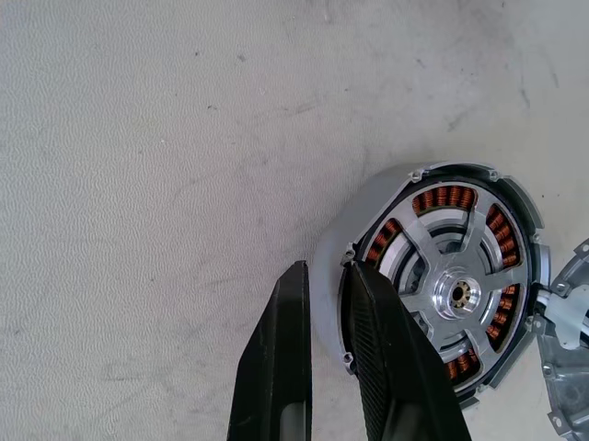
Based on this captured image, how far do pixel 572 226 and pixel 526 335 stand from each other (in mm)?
76

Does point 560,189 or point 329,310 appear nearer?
point 329,310

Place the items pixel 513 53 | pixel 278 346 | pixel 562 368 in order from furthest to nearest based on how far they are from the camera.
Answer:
1. pixel 513 53
2. pixel 562 368
3. pixel 278 346

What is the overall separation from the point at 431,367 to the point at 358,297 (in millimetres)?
27

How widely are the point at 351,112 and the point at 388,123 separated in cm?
1.7

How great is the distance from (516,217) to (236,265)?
0.345 feet

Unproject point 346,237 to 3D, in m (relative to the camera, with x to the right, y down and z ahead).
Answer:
(0.016, 0.006, 0.107)

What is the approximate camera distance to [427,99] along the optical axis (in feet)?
0.480

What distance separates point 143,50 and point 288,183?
0.205 ft

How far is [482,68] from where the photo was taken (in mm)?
154

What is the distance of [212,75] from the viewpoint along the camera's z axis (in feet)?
0.385

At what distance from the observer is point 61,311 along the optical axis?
11.0 cm

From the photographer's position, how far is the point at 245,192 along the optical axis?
0.126 metres

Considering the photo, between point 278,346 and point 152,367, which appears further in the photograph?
point 152,367

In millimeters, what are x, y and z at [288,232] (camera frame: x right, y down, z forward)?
(-1, 6, 133)

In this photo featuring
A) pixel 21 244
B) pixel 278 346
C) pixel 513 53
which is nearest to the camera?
pixel 278 346

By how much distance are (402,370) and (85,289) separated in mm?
97

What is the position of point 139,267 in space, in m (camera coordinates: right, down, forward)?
(-0.049, 0.016, 0.116)

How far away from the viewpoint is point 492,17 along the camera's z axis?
153 mm

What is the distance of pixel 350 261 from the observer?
0.103 m

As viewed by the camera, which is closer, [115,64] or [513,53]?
[115,64]

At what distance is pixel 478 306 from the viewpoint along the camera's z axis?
130 mm

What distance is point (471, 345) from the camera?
0.134 m
